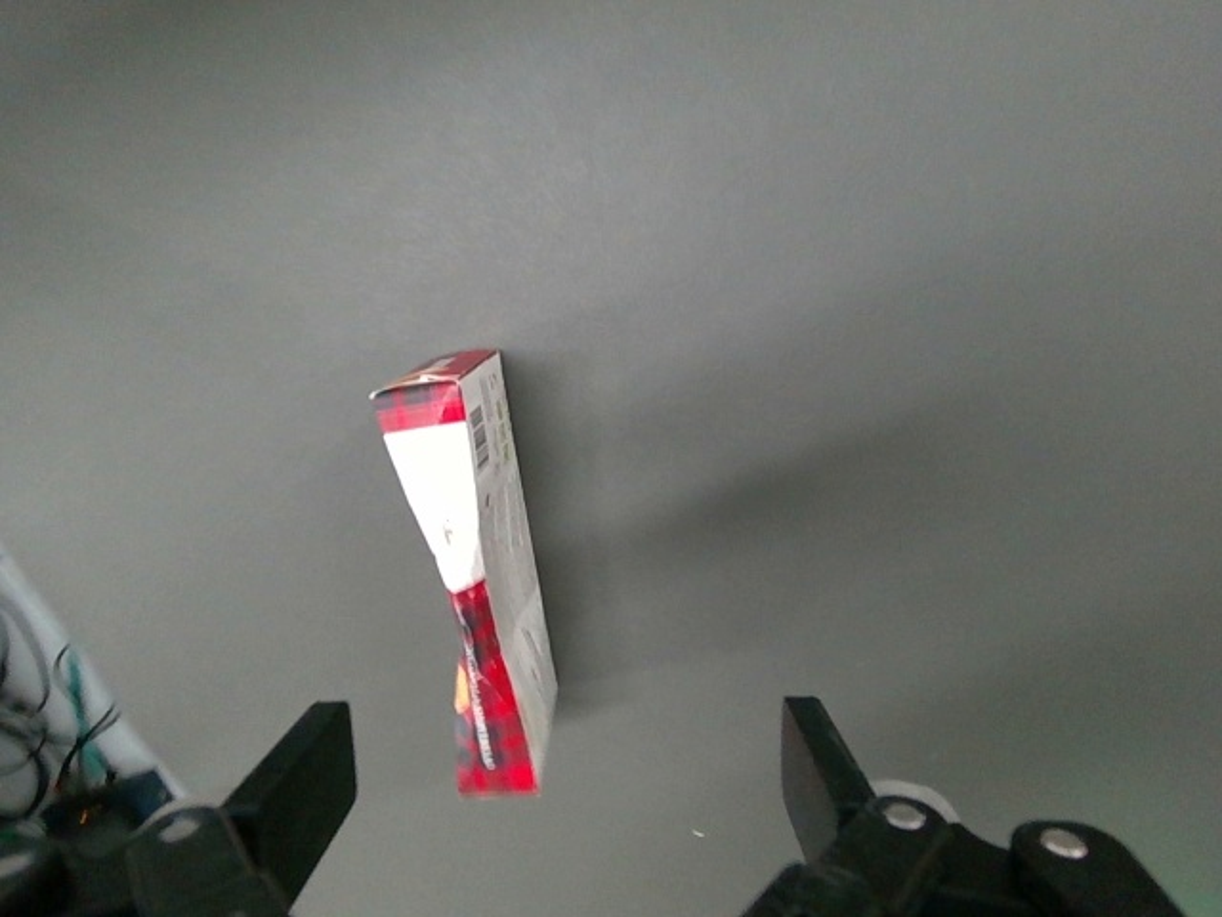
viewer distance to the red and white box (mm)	322
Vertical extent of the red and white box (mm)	109
